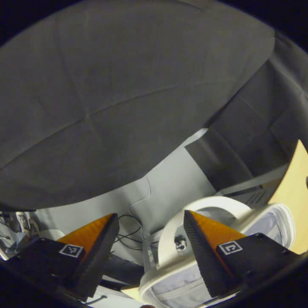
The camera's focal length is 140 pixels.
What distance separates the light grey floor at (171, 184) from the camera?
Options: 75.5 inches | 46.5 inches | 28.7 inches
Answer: 46.5 inches
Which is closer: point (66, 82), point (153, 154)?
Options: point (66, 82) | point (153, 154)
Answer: point (66, 82)
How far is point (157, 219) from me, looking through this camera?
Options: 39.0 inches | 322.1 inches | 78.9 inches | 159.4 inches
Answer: 39.0 inches
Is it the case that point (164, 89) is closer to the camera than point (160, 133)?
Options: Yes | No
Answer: Yes
